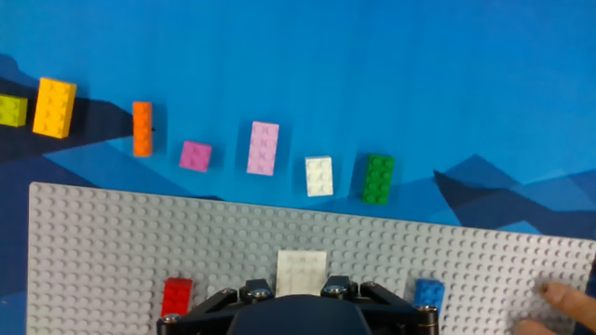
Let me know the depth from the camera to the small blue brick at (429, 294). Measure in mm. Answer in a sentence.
The estimated depth of the small blue brick at (429, 294) from the camera is 283 millimetres.
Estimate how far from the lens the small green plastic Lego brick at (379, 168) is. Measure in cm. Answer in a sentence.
Measured from the camera, the small green plastic Lego brick at (379, 168) is 27 centimetres away.
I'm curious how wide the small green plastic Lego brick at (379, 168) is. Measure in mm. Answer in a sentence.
The small green plastic Lego brick at (379, 168) is roughly 16 millimetres across.
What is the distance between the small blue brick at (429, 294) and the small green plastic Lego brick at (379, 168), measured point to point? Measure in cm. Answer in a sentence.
The 3D distance between the small blue brick at (429, 294) and the small green plastic Lego brick at (379, 168) comes to 9 centimetres.
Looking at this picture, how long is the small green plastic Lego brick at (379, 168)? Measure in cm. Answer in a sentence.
At full length, the small green plastic Lego brick at (379, 168) measures close to 3 centimetres.
